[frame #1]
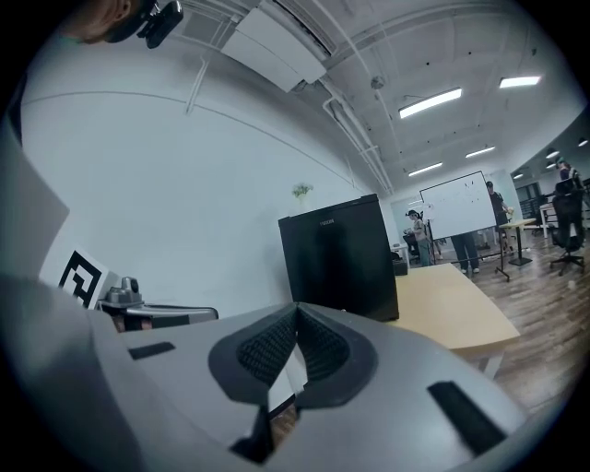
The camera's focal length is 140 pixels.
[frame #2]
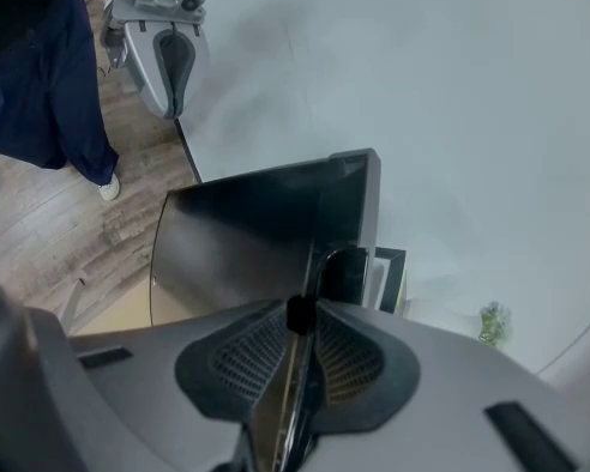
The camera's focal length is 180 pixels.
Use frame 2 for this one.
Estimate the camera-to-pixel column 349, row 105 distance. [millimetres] Looks like 391 mm.
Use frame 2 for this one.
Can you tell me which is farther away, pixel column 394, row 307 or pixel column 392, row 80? That would be pixel column 392, row 80.
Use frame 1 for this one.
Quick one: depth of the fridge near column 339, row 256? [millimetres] That's 498 mm.
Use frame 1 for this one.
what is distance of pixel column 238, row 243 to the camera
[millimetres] That's 723 mm.
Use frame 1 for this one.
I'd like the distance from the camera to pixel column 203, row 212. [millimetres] That's 620 mm.
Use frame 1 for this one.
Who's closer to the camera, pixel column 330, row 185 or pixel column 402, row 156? Pixel column 330, row 185, it seems.
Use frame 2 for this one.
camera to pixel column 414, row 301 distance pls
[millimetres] Around 425 mm.
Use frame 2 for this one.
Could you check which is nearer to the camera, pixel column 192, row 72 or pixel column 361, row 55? Pixel column 192, row 72 is closer.
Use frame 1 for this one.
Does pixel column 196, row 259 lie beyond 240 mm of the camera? yes
